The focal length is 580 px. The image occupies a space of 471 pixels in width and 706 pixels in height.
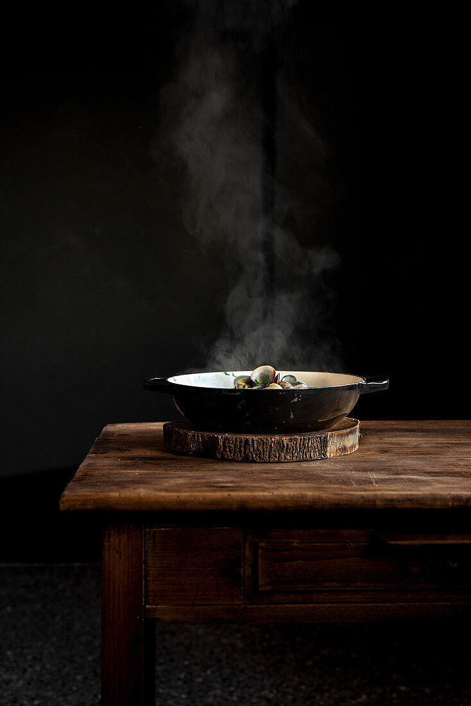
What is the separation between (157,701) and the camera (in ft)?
4.70

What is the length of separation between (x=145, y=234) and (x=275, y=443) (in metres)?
1.34

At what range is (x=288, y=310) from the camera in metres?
2.18

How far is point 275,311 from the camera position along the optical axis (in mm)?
2170

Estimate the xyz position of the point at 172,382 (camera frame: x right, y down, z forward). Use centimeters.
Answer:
(-12, 6, 111)

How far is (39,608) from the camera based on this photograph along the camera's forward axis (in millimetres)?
1883

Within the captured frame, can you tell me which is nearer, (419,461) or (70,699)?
(419,461)

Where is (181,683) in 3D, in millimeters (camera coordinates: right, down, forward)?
(-139, 857, 1513)

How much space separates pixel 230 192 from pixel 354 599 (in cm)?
163

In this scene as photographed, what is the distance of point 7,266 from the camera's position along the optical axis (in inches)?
84.3

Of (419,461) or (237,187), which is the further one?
(237,187)

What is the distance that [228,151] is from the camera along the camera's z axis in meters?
2.17

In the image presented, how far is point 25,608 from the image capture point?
188 centimetres

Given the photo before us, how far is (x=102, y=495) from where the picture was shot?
847 mm

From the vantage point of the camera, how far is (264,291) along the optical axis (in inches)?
85.7

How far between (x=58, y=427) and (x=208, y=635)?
36.1 inches

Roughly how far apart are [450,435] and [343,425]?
0.30m

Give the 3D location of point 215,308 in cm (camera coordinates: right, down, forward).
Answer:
(-7, -17, 219)

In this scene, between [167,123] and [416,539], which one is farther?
[167,123]

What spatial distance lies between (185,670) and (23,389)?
114 cm

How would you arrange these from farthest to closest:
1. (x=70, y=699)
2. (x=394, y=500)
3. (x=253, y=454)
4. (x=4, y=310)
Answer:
(x=4, y=310), (x=70, y=699), (x=253, y=454), (x=394, y=500)

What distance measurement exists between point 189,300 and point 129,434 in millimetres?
930

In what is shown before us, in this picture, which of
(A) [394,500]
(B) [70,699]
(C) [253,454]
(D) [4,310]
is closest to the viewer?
(A) [394,500]
